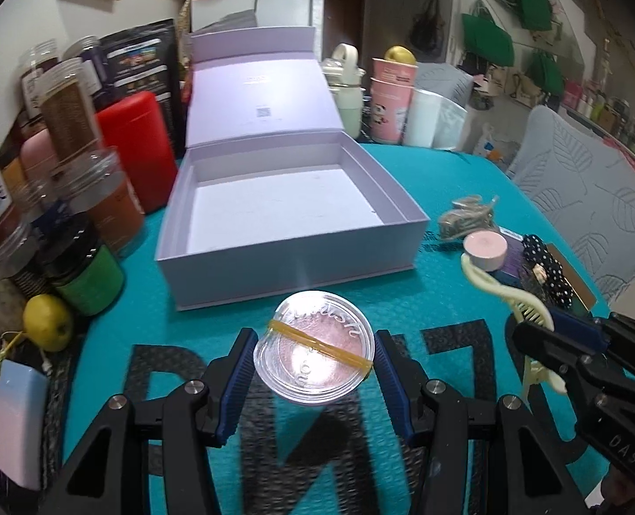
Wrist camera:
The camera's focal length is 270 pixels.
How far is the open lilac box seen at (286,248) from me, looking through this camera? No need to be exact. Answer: Looking through the camera, the open lilac box seen at (286,248) is about 19 centimetres away.
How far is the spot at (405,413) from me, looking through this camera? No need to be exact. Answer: Looking through the camera, the spot at (405,413) is about 7 centimetres away.
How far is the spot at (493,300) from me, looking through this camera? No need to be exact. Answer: Looking through the camera, the spot at (493,300) is about 23 centimetres away.
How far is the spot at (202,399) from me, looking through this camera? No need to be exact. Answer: Looking through the camera, the spot at (202,399) is about 7 centimetres away.
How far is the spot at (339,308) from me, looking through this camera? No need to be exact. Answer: Looking through the camera, the spot at (339,308) is about 13 centimetres away.
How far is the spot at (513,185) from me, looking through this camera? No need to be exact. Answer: Looking through the camera, the spot at (513,185) is about 41 centimetres away.
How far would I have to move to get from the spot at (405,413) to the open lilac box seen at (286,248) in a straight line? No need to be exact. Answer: The actual distance between the spot at (405,413) and the open lilac box seen at (286,248) is close to 14 centimetres.
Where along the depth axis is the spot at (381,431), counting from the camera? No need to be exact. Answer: The image puts the spot at (381,431) at a depth of 15 centimetres.
